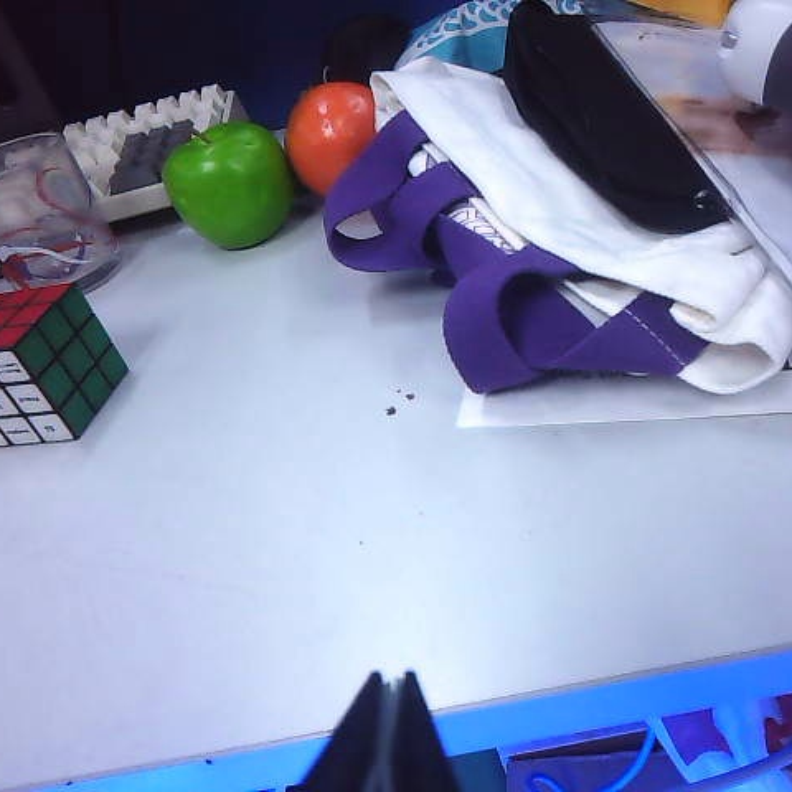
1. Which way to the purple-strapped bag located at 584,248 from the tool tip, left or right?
Right.
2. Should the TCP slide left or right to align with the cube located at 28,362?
Left.
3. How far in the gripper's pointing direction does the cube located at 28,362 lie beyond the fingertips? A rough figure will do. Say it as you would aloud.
Twenty-three centimetres.
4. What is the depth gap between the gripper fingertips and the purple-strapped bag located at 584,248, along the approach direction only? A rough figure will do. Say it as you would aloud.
Twenty-four centimetres.
